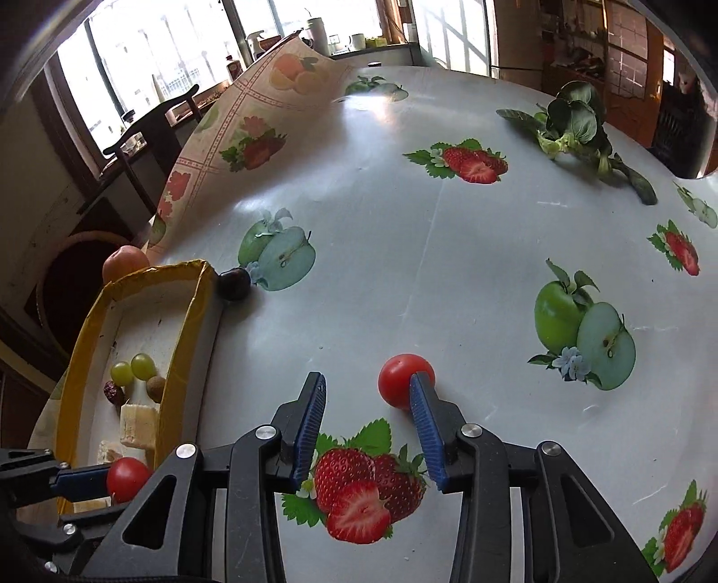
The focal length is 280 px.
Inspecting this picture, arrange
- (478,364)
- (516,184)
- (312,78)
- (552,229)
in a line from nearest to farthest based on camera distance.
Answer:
(478,364) < (552,229) < (516,184) < (312,78)

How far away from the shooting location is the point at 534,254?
0.17m

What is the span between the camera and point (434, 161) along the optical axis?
0.22m

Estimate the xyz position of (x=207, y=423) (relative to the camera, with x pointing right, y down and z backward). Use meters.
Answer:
(-0.112, 0.080, -0.161)

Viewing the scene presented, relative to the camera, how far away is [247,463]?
0.06m

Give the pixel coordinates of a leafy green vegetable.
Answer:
(575,121)

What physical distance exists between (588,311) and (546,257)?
0.05m

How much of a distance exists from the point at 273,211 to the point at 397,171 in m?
0.12

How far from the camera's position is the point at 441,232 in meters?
0.19

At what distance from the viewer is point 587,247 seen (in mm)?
160

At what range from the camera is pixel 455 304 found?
0.17 meters

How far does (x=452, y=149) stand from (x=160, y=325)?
1.089ft

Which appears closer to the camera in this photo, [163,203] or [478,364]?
[478,364]

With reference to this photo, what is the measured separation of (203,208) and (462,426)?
36.0cm

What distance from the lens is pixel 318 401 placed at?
0.334 ft

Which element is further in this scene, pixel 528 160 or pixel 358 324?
pixel 528 160

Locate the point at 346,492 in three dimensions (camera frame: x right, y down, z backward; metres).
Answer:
(-0.010, 0.100, -0.127)

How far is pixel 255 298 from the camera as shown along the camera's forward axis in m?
0.21
